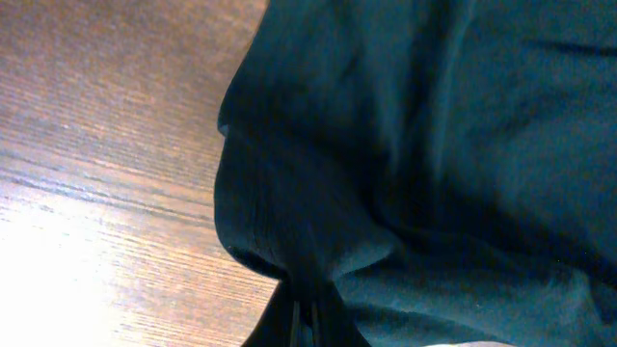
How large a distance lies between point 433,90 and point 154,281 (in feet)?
0.594

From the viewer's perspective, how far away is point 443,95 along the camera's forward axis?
16.2 cm

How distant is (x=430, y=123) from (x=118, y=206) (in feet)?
0.553

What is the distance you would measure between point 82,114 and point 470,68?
19.7 centimetres

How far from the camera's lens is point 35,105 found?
0.148 metres

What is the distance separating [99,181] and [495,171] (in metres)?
0.211

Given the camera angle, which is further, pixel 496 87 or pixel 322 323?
pixel 496 87

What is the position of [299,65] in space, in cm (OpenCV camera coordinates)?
(-0.5, -5.4, 15.5)

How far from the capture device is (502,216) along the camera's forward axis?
0.592 feet

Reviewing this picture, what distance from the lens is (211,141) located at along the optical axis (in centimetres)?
16.1

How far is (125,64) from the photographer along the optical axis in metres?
0.150

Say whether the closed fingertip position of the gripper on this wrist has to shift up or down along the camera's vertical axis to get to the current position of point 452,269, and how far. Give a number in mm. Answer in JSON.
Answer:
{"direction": "down", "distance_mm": 20}

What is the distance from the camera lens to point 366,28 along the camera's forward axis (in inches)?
6.10

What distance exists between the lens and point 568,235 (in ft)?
0.615

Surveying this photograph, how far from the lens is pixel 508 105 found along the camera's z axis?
168 mm

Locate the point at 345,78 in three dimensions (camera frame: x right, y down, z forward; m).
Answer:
(0.019, -0.049, 0.159)

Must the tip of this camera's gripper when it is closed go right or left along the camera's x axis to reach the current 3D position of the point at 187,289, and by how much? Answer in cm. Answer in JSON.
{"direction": "left", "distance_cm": 6.7}

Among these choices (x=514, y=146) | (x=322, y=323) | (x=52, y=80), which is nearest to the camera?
(x=322, y=323)

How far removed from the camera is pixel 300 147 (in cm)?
16.3

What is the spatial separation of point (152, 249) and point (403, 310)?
0.469 ft

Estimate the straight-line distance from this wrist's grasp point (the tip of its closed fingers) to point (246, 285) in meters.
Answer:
0.094

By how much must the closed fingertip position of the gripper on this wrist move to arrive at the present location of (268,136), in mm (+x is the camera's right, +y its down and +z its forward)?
(-20, -53, 65)

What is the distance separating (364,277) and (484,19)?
0.148 metres

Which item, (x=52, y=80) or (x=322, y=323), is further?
(x=52, y=80)

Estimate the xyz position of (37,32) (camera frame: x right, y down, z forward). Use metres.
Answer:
(-0.125, -0.065, 0.143)

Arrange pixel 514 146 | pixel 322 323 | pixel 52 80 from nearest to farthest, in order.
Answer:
pixel 322 323 < pixel 52 80 < pixel 514 146
